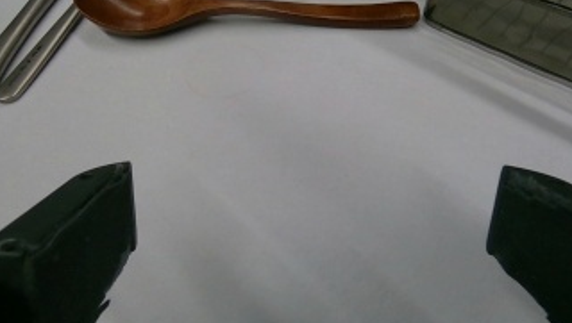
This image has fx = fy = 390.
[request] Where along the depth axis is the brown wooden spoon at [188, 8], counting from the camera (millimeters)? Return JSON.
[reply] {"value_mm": 200}
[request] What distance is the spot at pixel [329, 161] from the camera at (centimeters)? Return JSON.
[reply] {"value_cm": 15.6}
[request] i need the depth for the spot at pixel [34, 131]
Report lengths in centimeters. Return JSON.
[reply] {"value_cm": 17.3}
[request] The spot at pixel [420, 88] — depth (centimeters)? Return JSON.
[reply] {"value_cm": 17.5}
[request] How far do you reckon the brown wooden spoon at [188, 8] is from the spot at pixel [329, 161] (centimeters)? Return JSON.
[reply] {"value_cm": 11.5}
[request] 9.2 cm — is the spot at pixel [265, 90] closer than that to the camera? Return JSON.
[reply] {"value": false}
